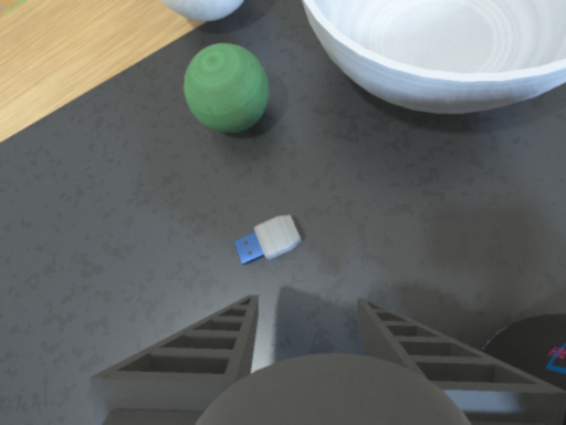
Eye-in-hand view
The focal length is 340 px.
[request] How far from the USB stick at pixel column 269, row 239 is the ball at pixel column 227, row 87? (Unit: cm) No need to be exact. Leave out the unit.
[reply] 7
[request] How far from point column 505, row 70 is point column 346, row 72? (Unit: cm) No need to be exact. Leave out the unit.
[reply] 9
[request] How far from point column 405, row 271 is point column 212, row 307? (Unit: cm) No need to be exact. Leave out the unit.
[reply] 9
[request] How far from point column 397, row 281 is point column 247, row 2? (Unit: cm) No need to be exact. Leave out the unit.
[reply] 19
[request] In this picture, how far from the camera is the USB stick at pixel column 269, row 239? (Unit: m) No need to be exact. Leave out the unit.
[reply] 0.16
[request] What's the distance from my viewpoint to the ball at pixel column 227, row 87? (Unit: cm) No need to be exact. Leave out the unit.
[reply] 15
